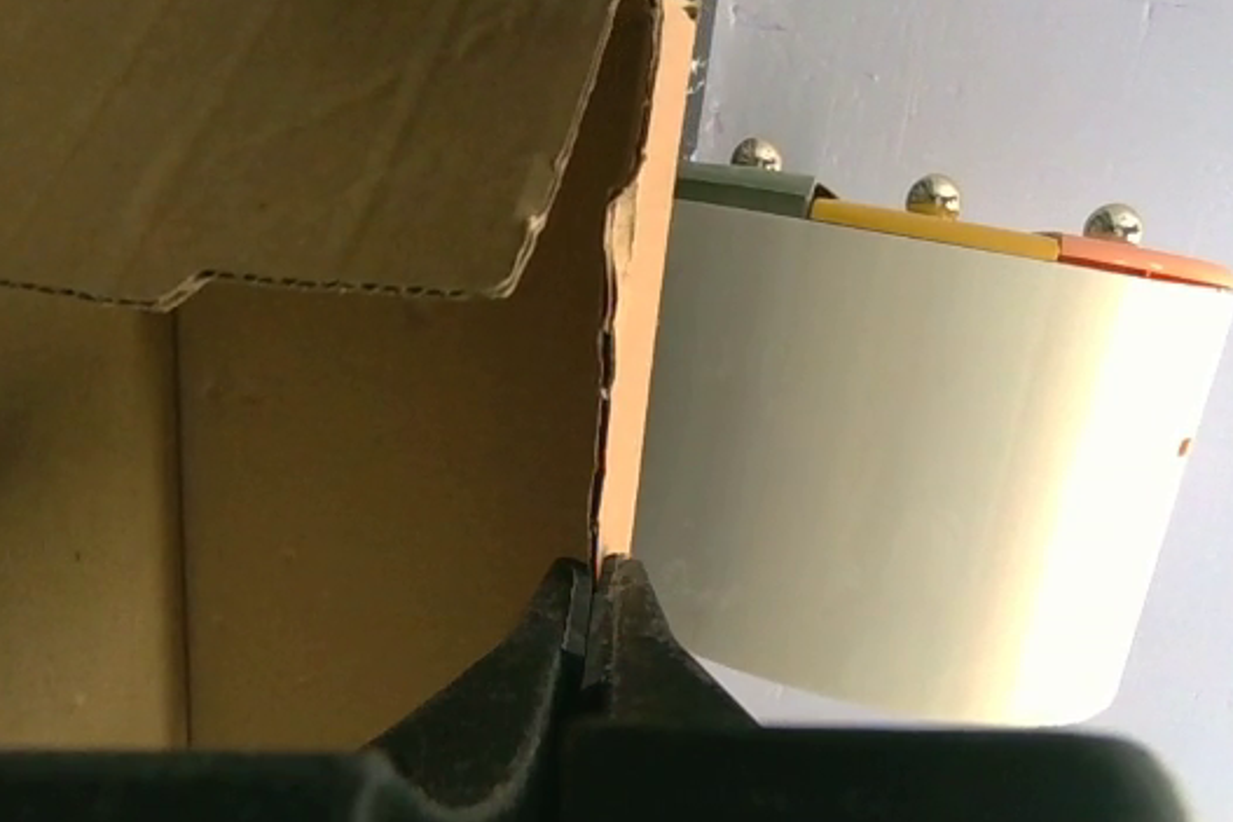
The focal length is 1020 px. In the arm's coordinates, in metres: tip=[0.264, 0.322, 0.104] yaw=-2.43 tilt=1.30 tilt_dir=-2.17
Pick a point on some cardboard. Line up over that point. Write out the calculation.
Cardboard: pixel (167, 190)
Where the gripper would land: (91, 482)
Gap right in the picture ≈ -0.028 m (measured parallel to the ground, though from here the point appears right of the landing spot)
Gap up in the picture ≈ 0.066 m
Picture right, in the arm's axes = (cos(yaw), sin(yaw)) = (cos(-2.43), sin(-2.43)) = (-0.757, -0.653)
Picture up, in the arm's axes = (-sin(yaw), cos(yaw)) = (0.653, -0.757)
Move = gap right × picture right + gap up × picture up = -0.028 × (-0.757, -0.653) + 0.066 × (0.653, -0.757) = (0.064, -0.032) m
New position = tip + move = (0.264, 0.322) + (0.064, -0.032) = (0.328, 0.290) m
Distance to move = √(0.064² + (-0.032)²) = 0.072 m
Lined up to begin with (within 0.02 m)? 0.072 ≥ 0.02, so no
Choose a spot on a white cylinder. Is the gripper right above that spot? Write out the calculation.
White cylinder: pixel (932, 399)
Where the gripper would land: (91, 482)
Gap right in the picture ≈ 0.192 m
Gap up in the picture ≈ -0.076 m (measured parallel to the ground, though from here the point appears above the landing spot)
Picture right, in the arm's axes = (cos(yaw), sin(yaw)) = (cos(-2.43), sin(-2.43)) = (-0.757, -0.653)
Picture up, in the arm's axes = (-sin(yaw), cos(yaw)) = (0.653, -0.757)
Move = gap right × picture right + gap up × picture up = 0.192 × (-0.757, -0.653) + (-0.076) × (0.653, -0.757) = (-0.195, -0.068) m
New position = tip + move = (0.264, 0.322) + (-0.195, -0.068) = (0.069, 0.254) m
Distance to move = √((-0.195)² + (-0.068)²) = 0.207 m
Lined up (within 0.02 m)? 0.207 ≥ 0.02, so no
